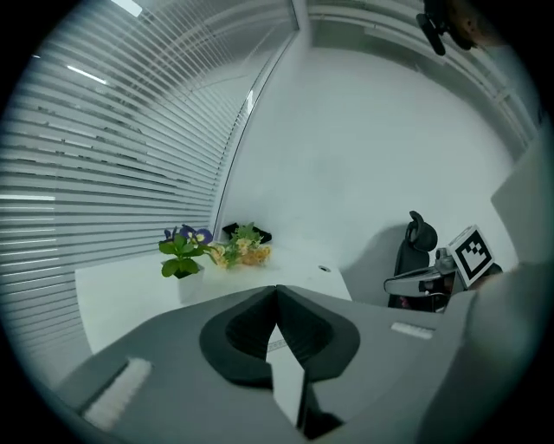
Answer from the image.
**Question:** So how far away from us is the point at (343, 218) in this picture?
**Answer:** Roughly 69 centimetres

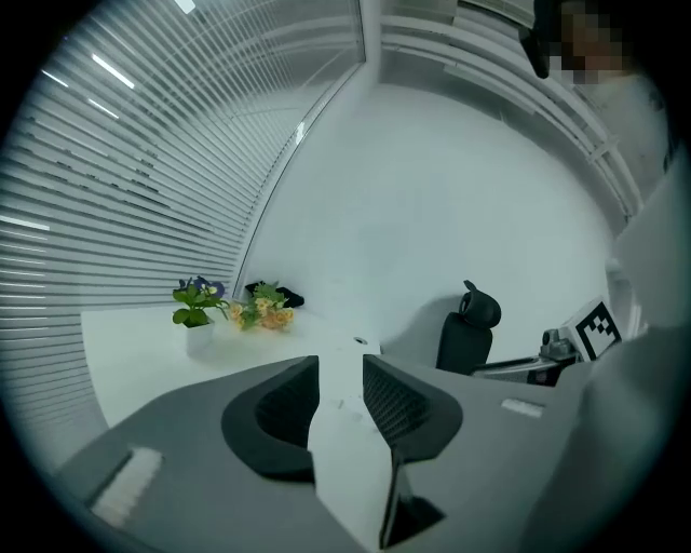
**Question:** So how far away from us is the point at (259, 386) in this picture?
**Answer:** Roughly 7 centimetres

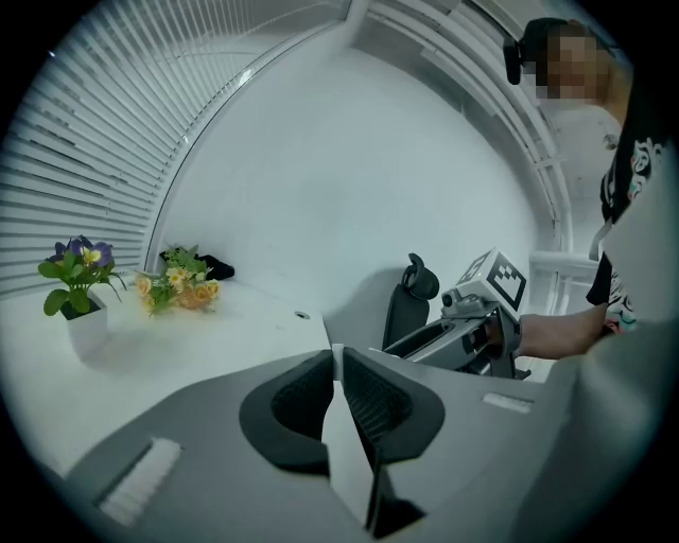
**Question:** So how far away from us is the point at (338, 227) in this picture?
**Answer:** Roughly 72 centimetres

